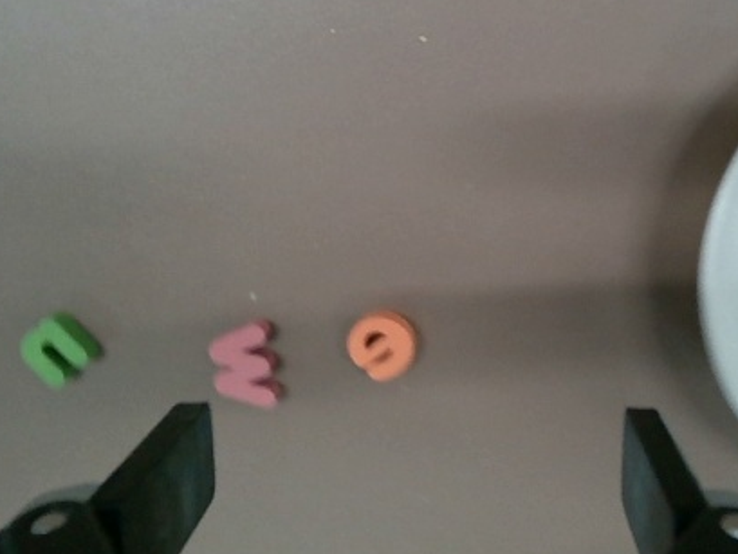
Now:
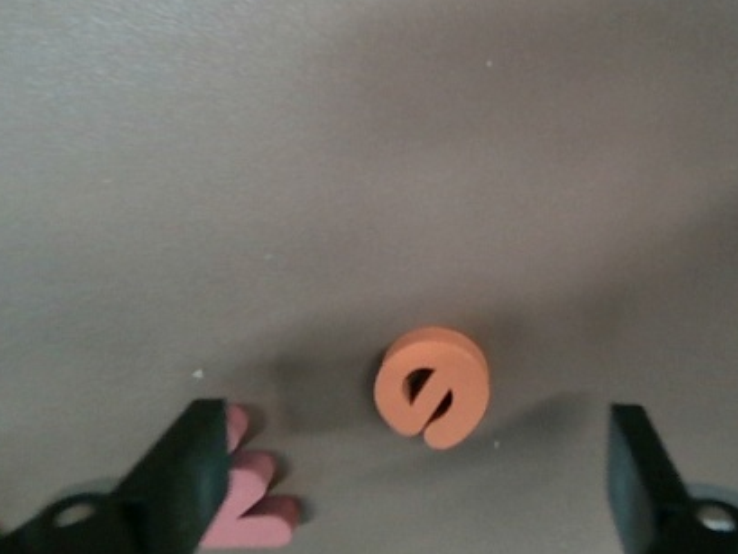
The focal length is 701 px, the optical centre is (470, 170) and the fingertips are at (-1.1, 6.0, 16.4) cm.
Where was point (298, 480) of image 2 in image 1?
[286, 374]
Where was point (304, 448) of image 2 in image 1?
[295, 356]
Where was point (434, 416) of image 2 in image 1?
[377, 360]
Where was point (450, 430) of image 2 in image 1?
[385, 371]
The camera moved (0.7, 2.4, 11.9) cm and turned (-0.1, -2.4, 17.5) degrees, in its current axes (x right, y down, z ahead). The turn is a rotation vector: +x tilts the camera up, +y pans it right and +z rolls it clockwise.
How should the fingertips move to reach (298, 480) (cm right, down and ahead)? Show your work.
In image 1: (286, 374)
Lens distortion: small
Corrected for the turn = (286, 374) rotated by (0.1, 2.4, -17.5) degrees = (385, 412)
Shift in x = 385 − 298 = 87 px
Pixels from centre = 385 − 470 = -85 px
Depth = (focal length × move right − pixels from centre × move ahead) / shift = (701 × 0.7 − (-85) × 11.9) / 87 = (490.7 − (-1011.5)) / 87 = 1502.2 / 87 = 17.3 cm
Right of the camera = (x − centre x) × depth / focal length = (298 − 470) × 17.3 / 701 = -4.2 cm
Down from the camera = (y − centre y) × depth / focal length = (480 − 170) × 17.3 / 701 = 7.7 cm
From the fingertips = (right, down, depth) − fingertips = (-4.2, 7.7, 17.3) − (-1.1, 6.0, 16.4) = (-3.1, 1.7, 0.9) cm
Between the fingers? maybe
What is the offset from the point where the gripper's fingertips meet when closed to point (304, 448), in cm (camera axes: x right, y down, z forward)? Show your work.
In image 1: (295, 356)
Lens distortion: small
Corrected for the turn = (295, 356) rotated by (0.1, 2.4, -17.5) degrees = (389, 393)
Shift in x = 389 − 304 = 85 px
Pixels from centre = 389 − 470 = -81 px
Depth = (focal length × move right − pixels from centre × move ahead) / shift = (701 × 0.7 − (-81) × 11.9) / 85 = (490.7 − (-963.9)) / 85 = 1454.6 / 85 = 17.1 cm
Right of the camera = (x − centre x) × depth / focal length = (304 − 470) × 17.1 / 701 = -4.0 cm
Down from the camera = (y − centre y) × depth / focal length = (448 − 170) × 17.1 / 701 = 6.8 cm
From the fingertips = (right, down, depth) − fingertips = (-4.0, 6.8, 17.1) − (-1.1, 6.0, 16.4) = (-2.9, 0.8, 0.7) cm
Between the fingers? maybe
